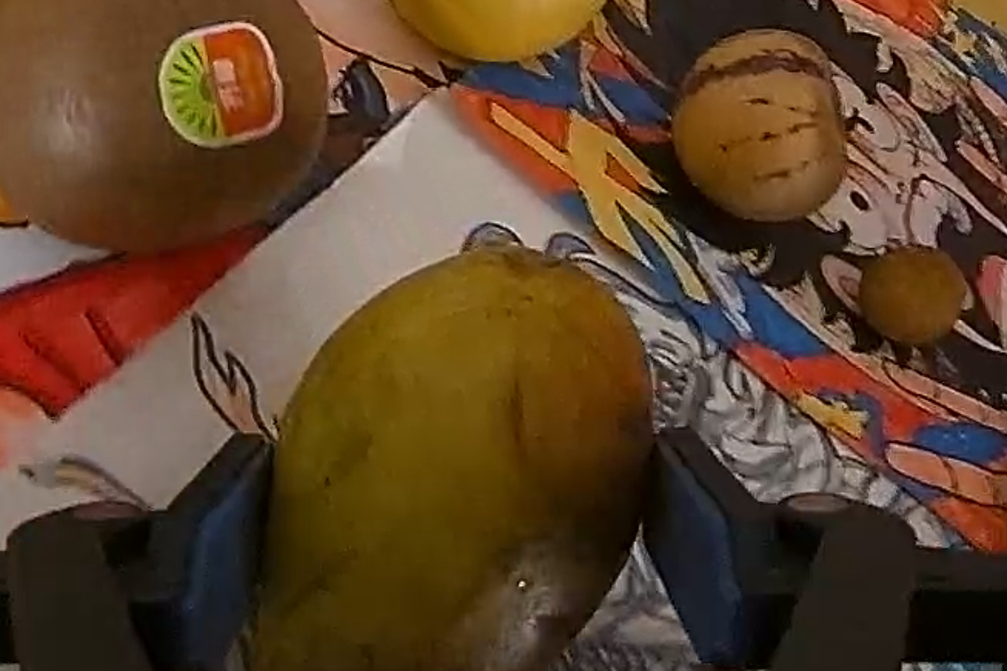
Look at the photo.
Question: Judging by the image, how wide do you think the small brown round fruit at (x=761, y=117) is?
Answer: Approximately 4.0 centimetres

Question: I need to know which of the sticker at (x=222, y=96) and the small brown round fruit at (x=761, y=117) is farther from the camera.
Answer: The small brown round fruit

